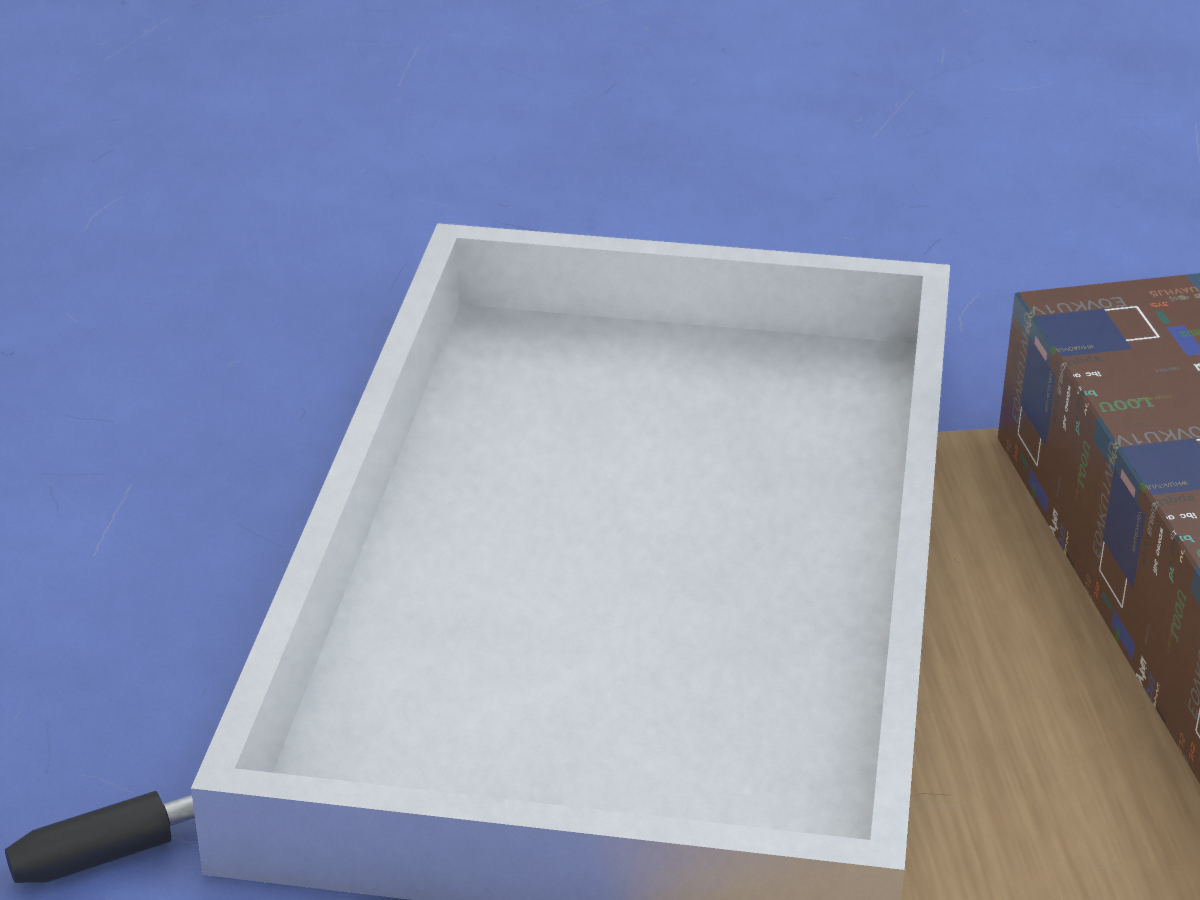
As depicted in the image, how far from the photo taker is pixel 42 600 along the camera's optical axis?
0.623 m

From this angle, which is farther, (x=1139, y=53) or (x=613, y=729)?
(x=1139, y=53)

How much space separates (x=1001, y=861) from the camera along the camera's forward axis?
0.543 metres

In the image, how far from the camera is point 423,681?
59.0 centimetres

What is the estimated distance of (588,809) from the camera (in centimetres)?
51.9

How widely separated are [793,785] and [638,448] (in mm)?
144

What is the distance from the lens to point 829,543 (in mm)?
637

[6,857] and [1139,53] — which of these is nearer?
[6,857]

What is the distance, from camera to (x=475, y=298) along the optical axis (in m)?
0.735

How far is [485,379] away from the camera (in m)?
0.703

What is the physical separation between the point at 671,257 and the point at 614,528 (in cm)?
11.0

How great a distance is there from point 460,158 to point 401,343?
167 millimetres

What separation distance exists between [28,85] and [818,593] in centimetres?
40.8

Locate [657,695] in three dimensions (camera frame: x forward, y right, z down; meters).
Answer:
(0.586, 0.014, 0.061)

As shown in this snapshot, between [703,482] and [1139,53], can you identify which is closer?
[703,482]

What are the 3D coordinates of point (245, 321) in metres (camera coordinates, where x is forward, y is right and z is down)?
(0.737, -0.111, -0.040)

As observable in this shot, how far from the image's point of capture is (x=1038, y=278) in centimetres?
75.8

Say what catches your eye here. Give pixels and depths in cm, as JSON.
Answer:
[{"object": "tray", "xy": [604, 587], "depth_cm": 62.1}]
